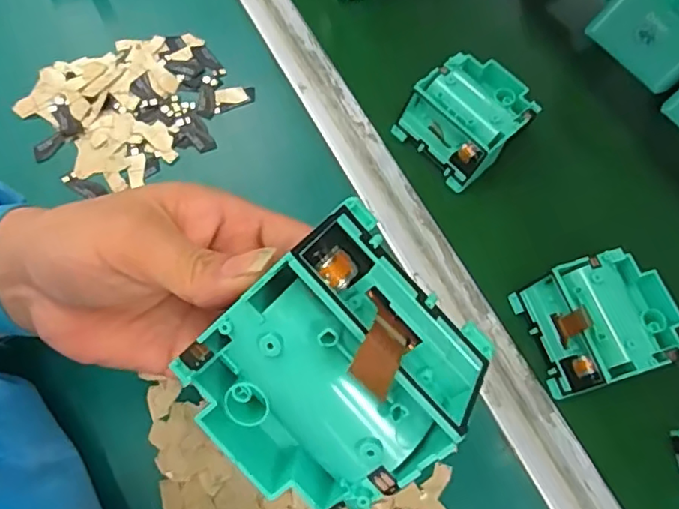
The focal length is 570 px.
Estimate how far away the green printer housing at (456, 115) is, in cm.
41.6
